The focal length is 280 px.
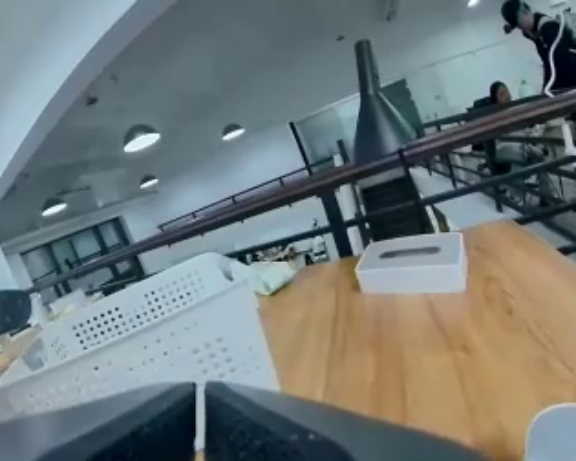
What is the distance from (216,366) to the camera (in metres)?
0.302

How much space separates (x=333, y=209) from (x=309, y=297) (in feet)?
1.916

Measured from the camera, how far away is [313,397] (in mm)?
365

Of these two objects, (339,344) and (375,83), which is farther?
(375,83)

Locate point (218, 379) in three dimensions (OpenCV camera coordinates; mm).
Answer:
(-77, 183, 303)

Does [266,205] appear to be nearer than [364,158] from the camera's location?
No

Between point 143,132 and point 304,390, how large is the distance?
11.649 feet

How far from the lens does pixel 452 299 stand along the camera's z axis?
0.486m

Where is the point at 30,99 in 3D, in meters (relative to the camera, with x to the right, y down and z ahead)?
(-1.805, -1.041, 1.348)

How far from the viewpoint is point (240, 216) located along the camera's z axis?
129.9 cm

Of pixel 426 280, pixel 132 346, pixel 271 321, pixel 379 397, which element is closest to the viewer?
pixel 132 346

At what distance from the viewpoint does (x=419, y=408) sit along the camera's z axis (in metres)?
0.298

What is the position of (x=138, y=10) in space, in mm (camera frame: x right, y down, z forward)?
(-676, -1165, 1067)

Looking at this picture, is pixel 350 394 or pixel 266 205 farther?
pixel 266 205

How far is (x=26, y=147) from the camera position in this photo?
156.9 centimetres

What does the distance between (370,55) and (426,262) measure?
1.486 ft

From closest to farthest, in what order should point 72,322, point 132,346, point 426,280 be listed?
point 132,346 → point 72,322 → point 426,280

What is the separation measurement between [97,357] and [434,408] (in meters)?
0.390

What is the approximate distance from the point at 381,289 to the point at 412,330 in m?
0.144

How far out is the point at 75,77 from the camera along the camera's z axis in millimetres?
1260

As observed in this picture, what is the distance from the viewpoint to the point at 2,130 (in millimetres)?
1521

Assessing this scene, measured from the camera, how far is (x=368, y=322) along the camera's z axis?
505 mm

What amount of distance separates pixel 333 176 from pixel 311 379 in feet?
2.849
